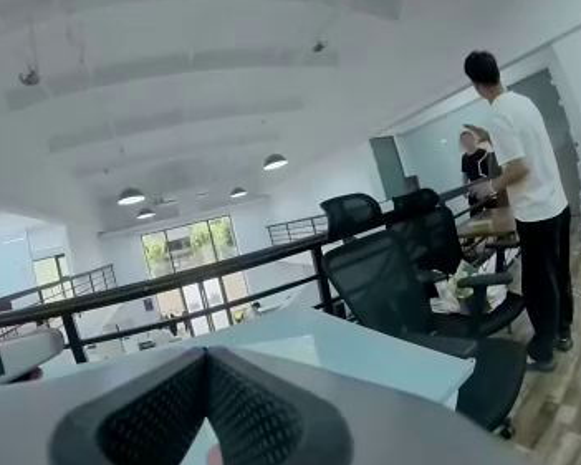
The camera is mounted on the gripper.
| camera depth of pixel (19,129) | 86.2 in |
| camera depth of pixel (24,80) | 42.2 in |
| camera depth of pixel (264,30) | 119.8 in |
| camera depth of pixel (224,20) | 100.7 in |
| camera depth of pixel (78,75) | 85.5 in |
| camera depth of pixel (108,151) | 163.5 in |
